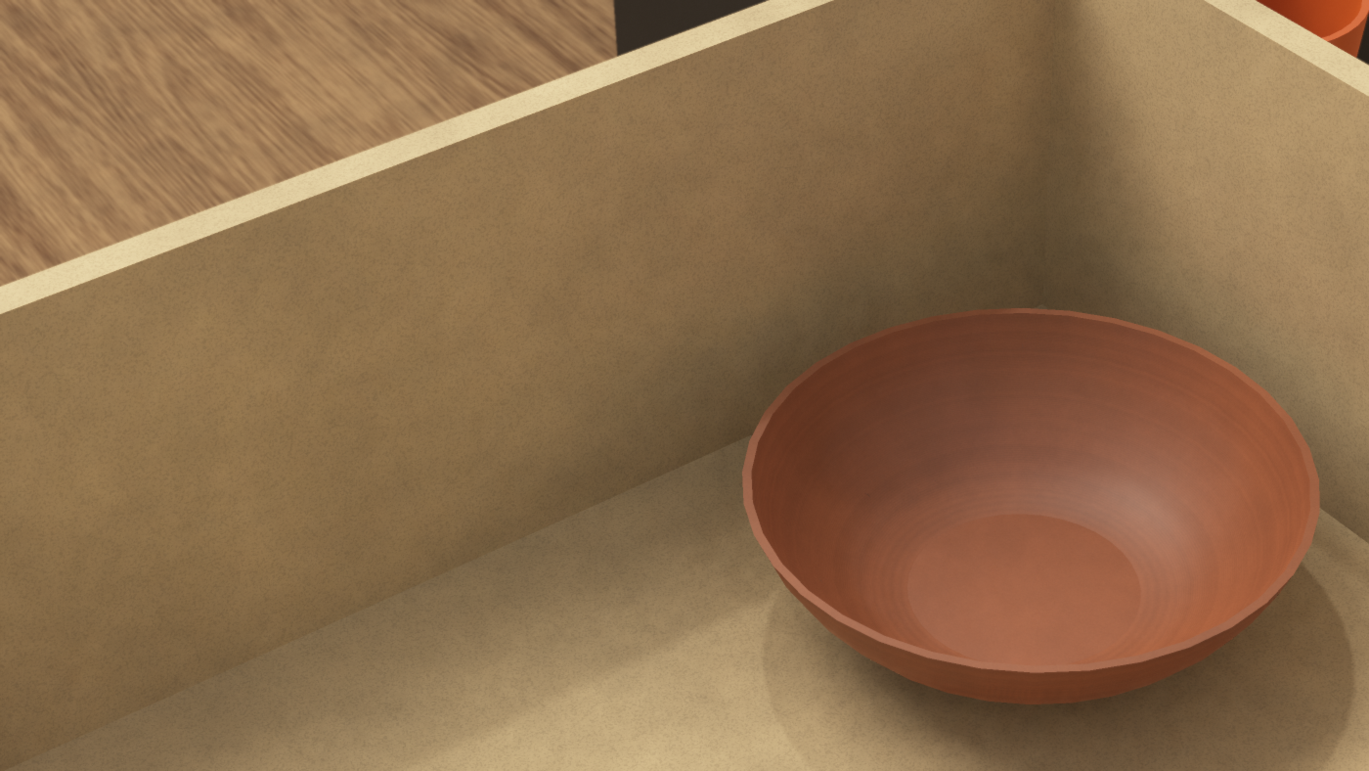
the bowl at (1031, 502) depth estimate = 98 centimeters
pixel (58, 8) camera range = 289 centimeters
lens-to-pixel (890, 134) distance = 99 centimeters
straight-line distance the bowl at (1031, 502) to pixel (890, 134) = 14 centimeters
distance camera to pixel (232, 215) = 85 centimeters
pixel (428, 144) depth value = 88 centimeters
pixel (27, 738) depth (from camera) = 90 centimeters
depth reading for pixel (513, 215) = 91 centimeters
